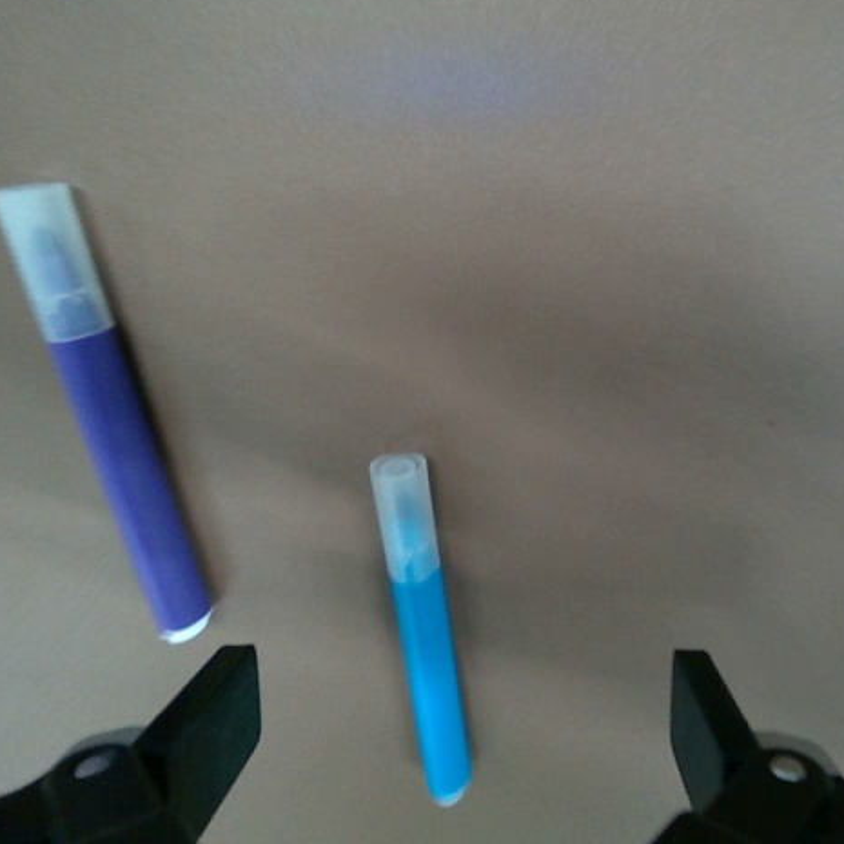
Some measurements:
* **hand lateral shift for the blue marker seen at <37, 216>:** 10.1 centimeters left
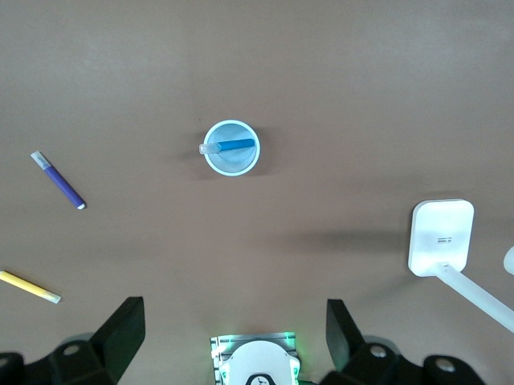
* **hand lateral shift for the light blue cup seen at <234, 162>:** 3.0 centimeters left
